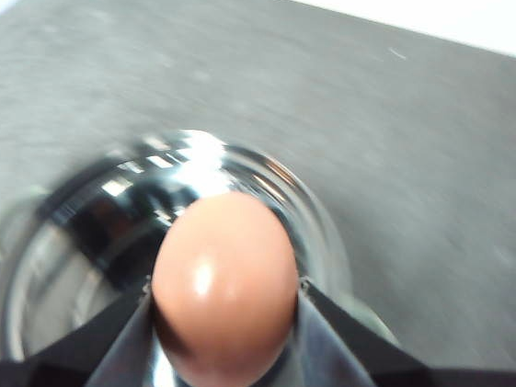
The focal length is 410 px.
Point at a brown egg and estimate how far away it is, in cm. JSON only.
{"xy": [224, 278], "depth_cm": 10.3}
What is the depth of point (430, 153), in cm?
44.6
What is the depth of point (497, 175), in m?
0.420
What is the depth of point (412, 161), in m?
0.443
